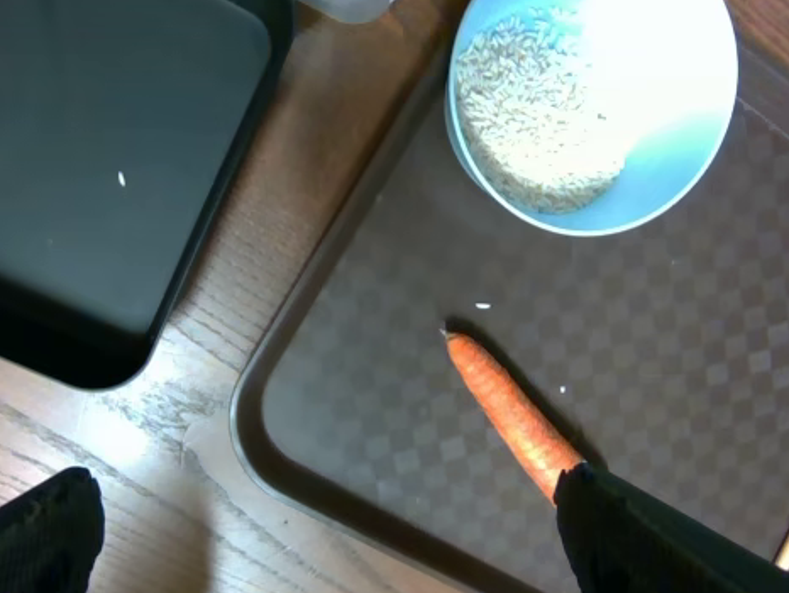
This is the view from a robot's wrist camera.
> With pixel columns counted from the left edge, is the rice's column minus the centre column negative or positive?
positive
> Is the gripper's horizontal pixel coordinate smaller or larger than the carrot's, when x is measured from the left edge of the camera image?
smaller
> Using screen coordinates where y increases downward, is the dy needed to move a cursor from the rice to the carrot negative or positive?
positive
